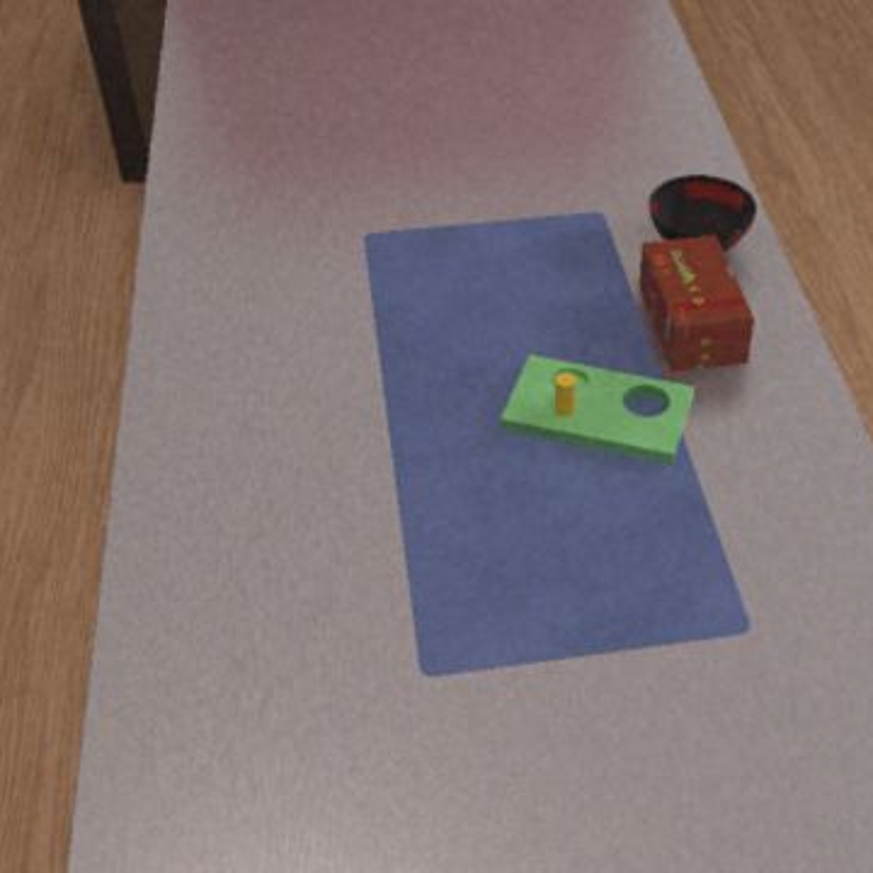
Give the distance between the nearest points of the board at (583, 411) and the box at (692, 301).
Roughly 2.4 cm.
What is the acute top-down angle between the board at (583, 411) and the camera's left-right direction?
Roughly 19°.
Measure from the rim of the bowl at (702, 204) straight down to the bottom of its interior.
Roughly 4.1 cm.
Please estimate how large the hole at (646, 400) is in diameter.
Roughly 3.7 cm.
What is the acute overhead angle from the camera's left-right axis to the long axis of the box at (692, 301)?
Roughly 83°.
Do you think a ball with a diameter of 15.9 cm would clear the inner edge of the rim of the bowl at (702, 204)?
No.
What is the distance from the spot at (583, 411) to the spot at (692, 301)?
Roughly 13.0 cm.
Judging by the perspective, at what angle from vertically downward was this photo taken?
Roughly 46°.
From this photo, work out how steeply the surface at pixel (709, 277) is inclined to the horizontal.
Roughly 0°.
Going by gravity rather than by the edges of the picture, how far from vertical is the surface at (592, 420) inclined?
Roughly 90°.
